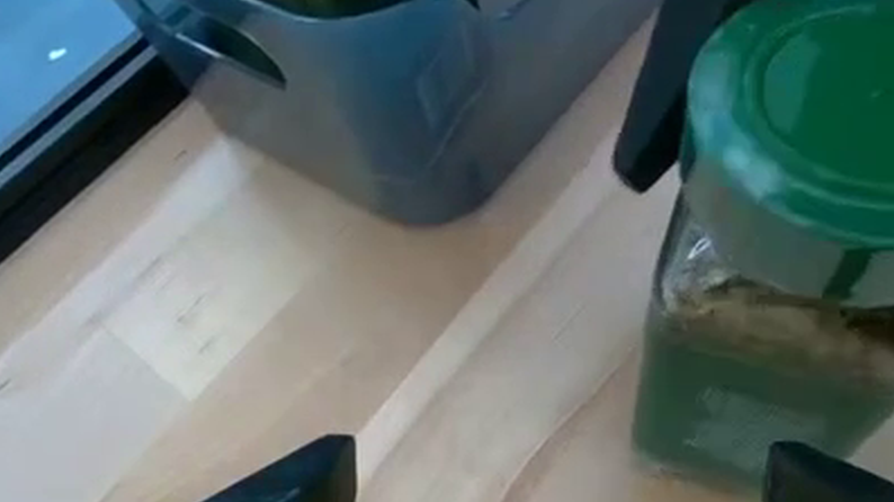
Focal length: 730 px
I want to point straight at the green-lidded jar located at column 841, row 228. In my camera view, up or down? up
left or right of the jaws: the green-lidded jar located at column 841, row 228 right
